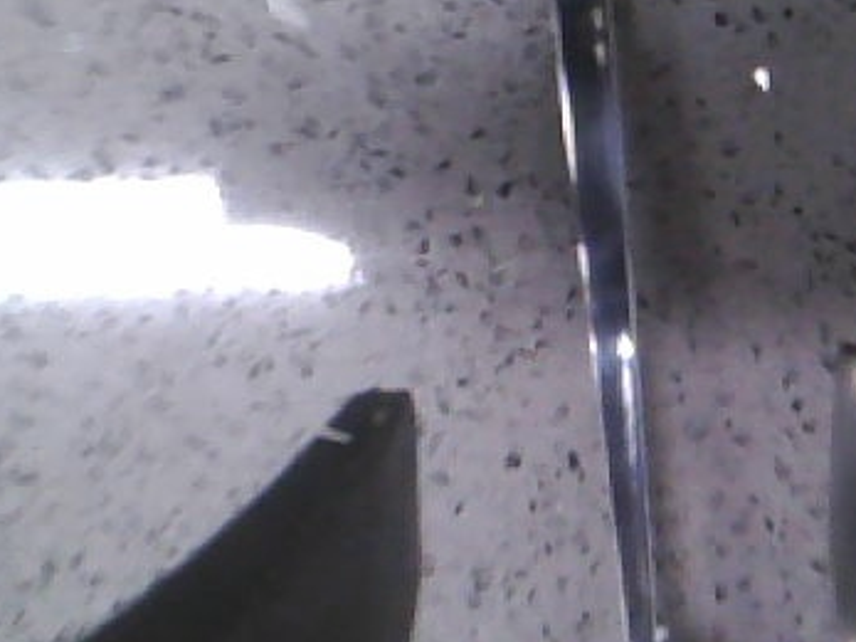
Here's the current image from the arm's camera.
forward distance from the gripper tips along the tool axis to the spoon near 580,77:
7 cm
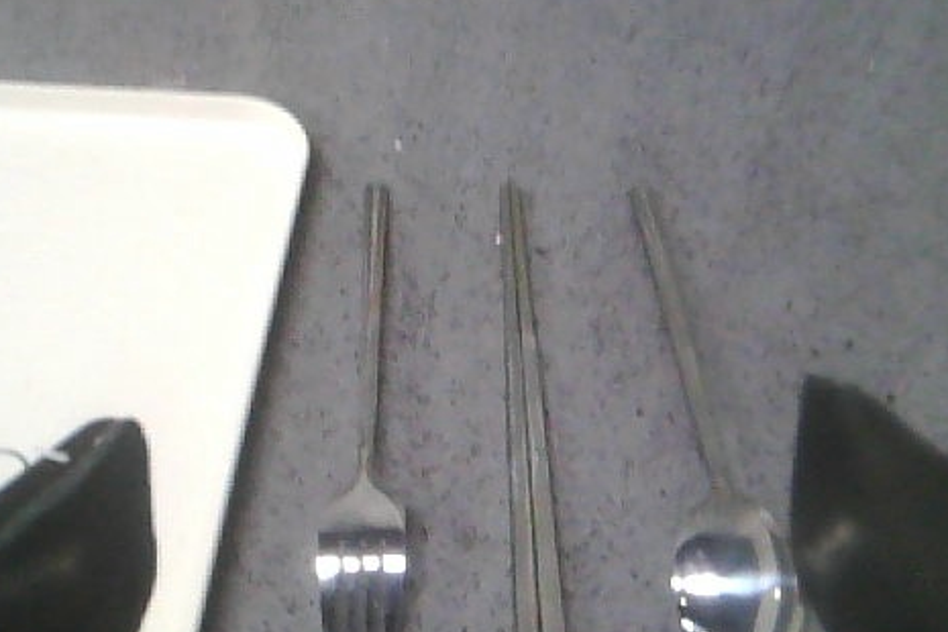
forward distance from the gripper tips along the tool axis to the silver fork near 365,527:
14 cm
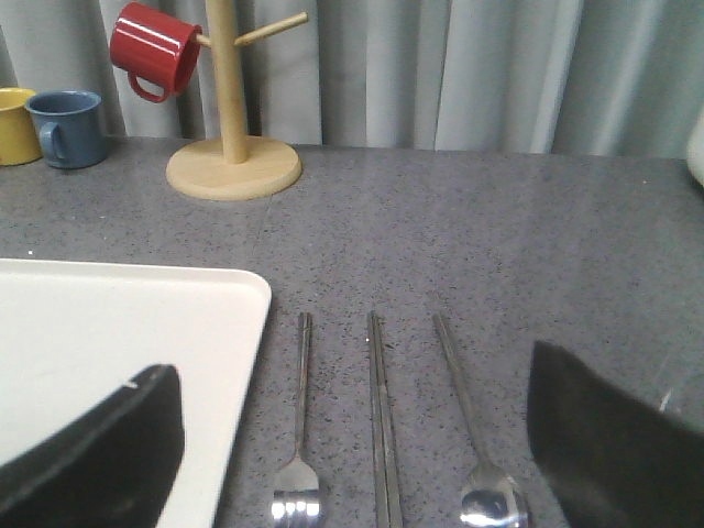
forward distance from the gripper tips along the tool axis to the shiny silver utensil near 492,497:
13 cm
